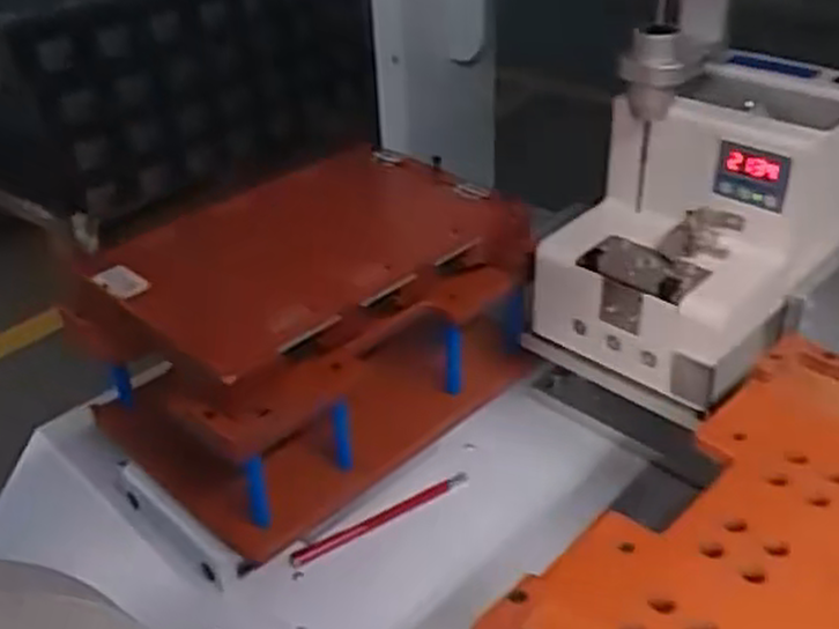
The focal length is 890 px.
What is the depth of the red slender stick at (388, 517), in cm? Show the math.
Endpoints: (289, 563), (468, 477)
True span ≈ 13.3 cm
Span in the image = √((468 - 289)² + (563 - 477)²) = 199 px
Distance from the camera = focal length · true span / span in the image = 890 · 13.3 / 199 = 59.5 cm
